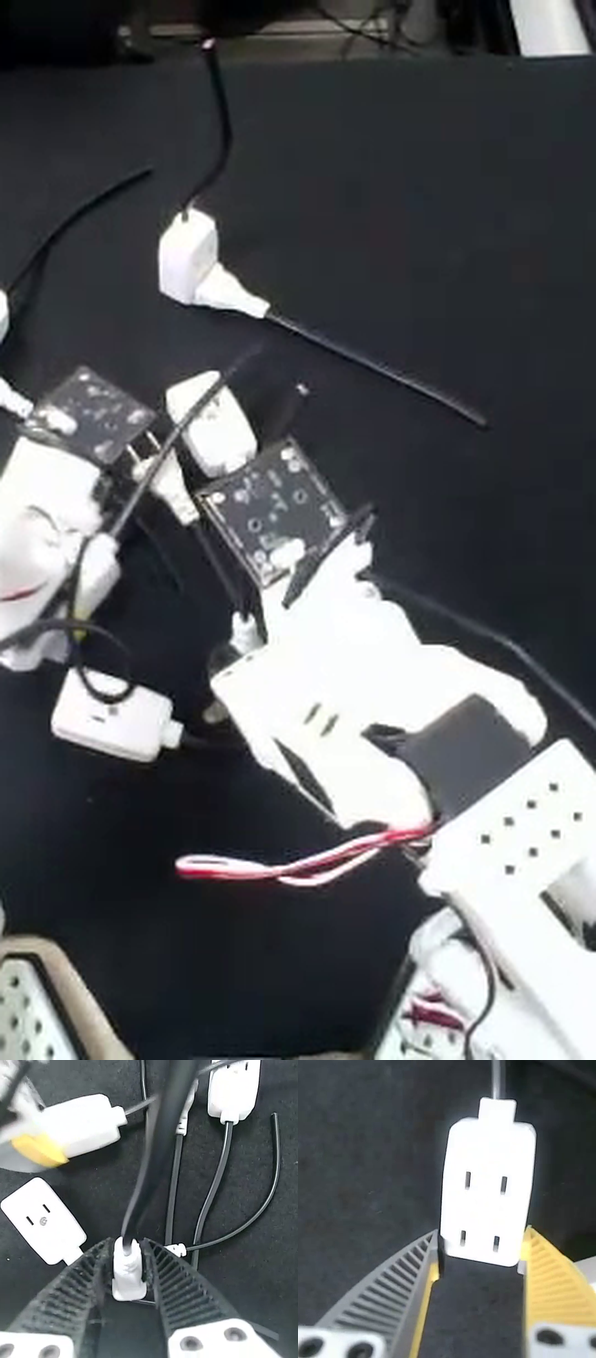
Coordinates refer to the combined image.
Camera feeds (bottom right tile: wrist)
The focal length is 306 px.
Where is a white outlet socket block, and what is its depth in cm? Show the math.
Position in the image: (487, 1183)
Edge pixels: (477, 1261), (496, 1100)
Apparent size = √((496 − 477)² + (1261 − 1100)²) = 162 px
True size ≈ 5.7 cm
Depth = focal length × true size ÷ apparent size = 306 × 5.7 ÷ 162 = 10.8 cm
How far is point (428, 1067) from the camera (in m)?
0.11
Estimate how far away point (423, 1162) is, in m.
0.12
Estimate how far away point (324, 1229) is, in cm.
13.1
